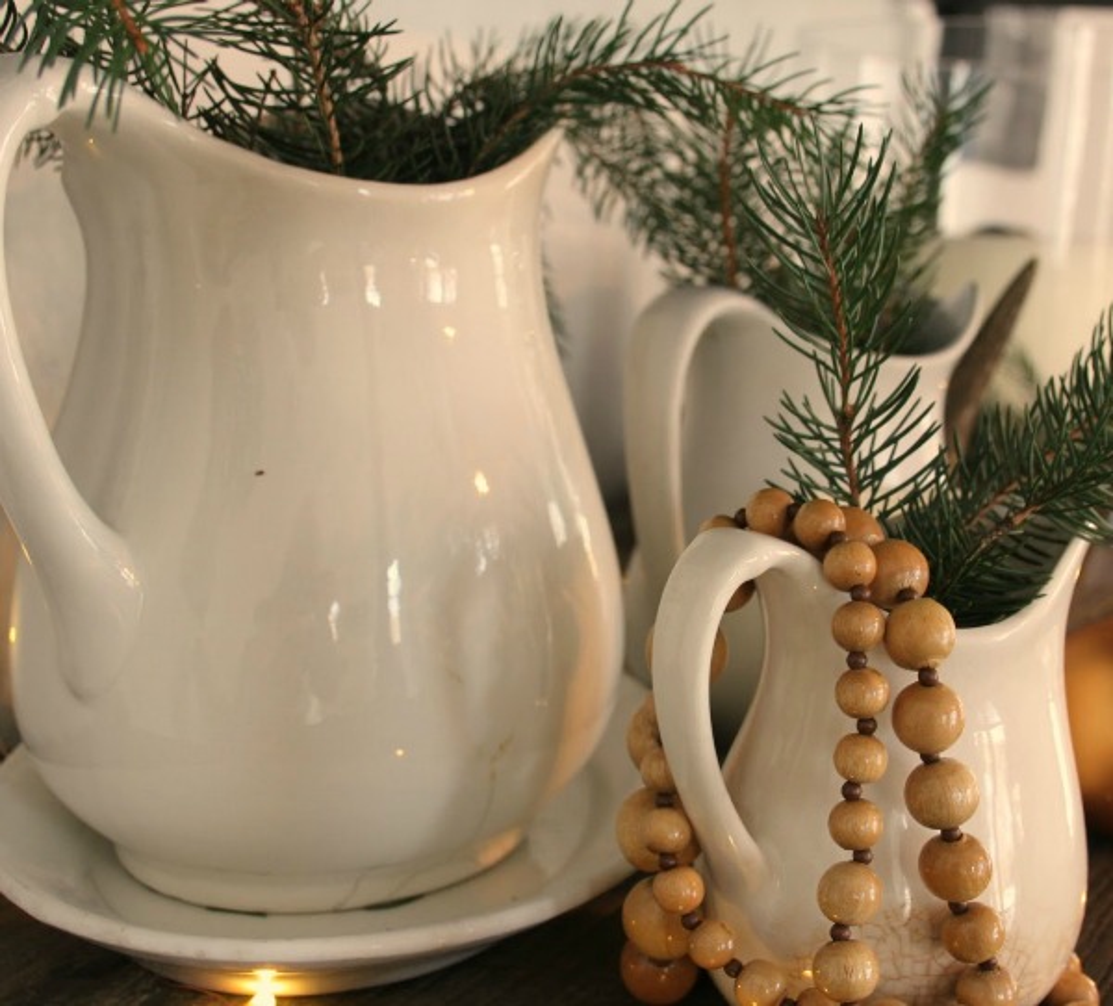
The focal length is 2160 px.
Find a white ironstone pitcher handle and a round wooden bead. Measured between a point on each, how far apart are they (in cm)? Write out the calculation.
White ironstone pitcher handle: pixel (690, 682), depth ≈ 61.5 cm
Round wooden bead: pixel (652, 925), depth ≈ 65.3 cm
Difference across the image ≈ 7.7 cm
Depth difference = 65.3 - 61.5 = 3.8 cm
Total distance = √(difference across the image² + depth difference²) = √(7.7² + 3.8²) = 8.6 cm
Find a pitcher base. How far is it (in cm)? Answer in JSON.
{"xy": [314, 884], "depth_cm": 67.6}
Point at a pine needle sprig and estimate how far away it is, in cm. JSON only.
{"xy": [837, 316], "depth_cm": 64.4}
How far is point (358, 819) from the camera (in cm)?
65.5
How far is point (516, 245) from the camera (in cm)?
68.5
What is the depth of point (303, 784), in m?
0.647
